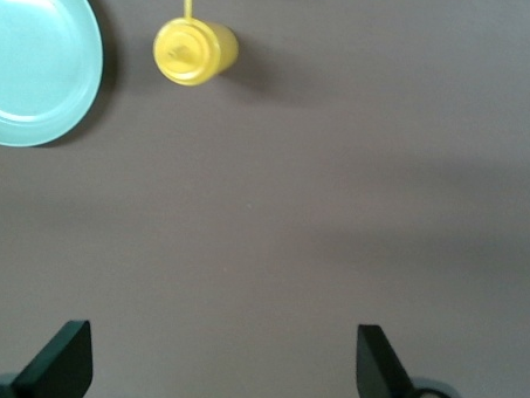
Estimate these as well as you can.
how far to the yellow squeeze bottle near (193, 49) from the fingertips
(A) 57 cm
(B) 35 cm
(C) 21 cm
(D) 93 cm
C
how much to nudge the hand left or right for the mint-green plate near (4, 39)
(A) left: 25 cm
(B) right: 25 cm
A
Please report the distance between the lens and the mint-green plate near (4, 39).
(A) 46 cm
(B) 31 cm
A
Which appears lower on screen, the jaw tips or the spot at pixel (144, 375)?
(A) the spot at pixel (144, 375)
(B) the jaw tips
A
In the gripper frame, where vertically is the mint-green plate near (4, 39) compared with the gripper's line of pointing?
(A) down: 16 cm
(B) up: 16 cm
B
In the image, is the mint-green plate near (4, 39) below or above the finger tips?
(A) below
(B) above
B
